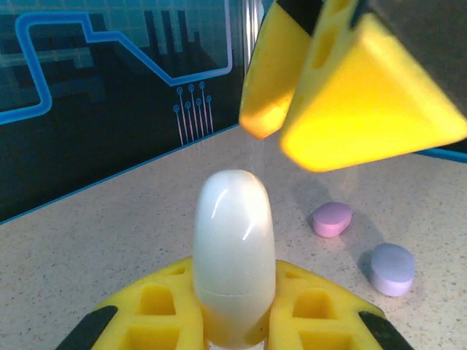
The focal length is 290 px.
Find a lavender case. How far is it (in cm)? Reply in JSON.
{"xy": [392, 268], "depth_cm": 28.5}
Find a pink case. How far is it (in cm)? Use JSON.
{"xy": [332, 219], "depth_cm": 36.4}
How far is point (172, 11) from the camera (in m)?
0.618
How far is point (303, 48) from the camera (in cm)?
13.8
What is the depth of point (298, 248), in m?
0.357
